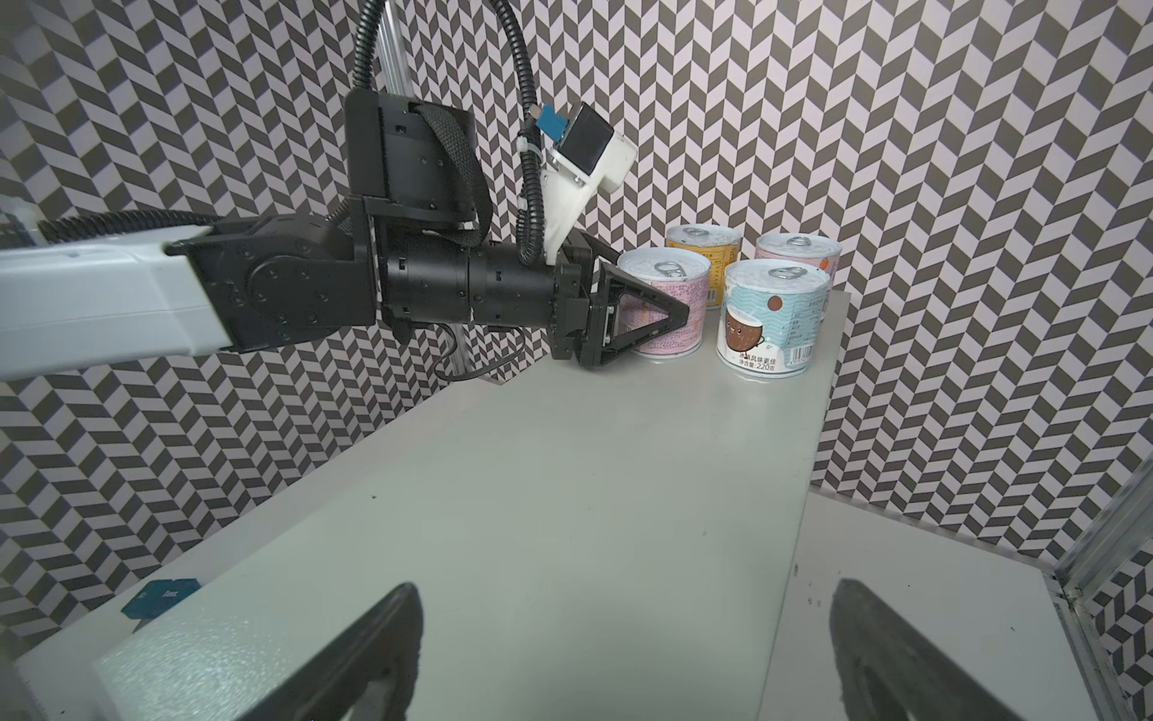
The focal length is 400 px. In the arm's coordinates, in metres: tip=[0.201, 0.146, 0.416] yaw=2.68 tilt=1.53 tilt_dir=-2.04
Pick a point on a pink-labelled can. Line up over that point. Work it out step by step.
Pink-labelled can: pixel (670, 268)
Spot straight below the gripper: below the image
Error right in the image: about 0.052 m
Error up in the image: about 0.248 m
Image right, in the arm's axes = (cos(yaw), sin(yaw)) = (cos(2.68), sin(2.68)) = (-0.895, 0.445)
Image up, in the arm's axes = (-sin(yaw), cos(yaw)) = (-0.445, -0.895)
Move = error right * image right + error up * image up = 0.052 * (-0.895, 0.445) + 0.248 * (-0.445, -0.895) = (-0.157, -0.199) m
Goal = tip + move = (0.201, 0.146) + (-0.157, -0.199) = (0.044, -0.053) m
Distance to move = sqrt((-0.157)^2 + (-0.199)^2) = 0.253 m
Already lined up (within 0.02 m)? 0.253 >= 0.02, so no
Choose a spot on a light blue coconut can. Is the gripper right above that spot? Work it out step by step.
Light blue coconut can: pixel (774, 291)
Spot straight below the gripper: below the image
Error right in the image: about 0.115 m
Error up in the image: about 0.200 m
Image right, in the arm's axes = (cos(yaw), sin(yaw)) = (cos(2.68), sin(2.68)) = (-0.895, 0.445)
Image up, in the arm's axes = (-sin(yaw), cos(yaw)) = (-0.445, -0.895)
Move = error right * image right + error up * image up = 0.115 * (-0.895, 0.445) + 0.200 * (-0.445, -0.895) = (-0.192, -0.128) m
Goal = tip + move = (0.201, 0.146) + (-0.192, -0.128) = (0.009, 0.018) m
Distance to move = sqrt((-0.192)^2 + (-0.128)^2) = 0.231 m
Lined up (within 0.02 m)? 0.231 >= 0.02, so no
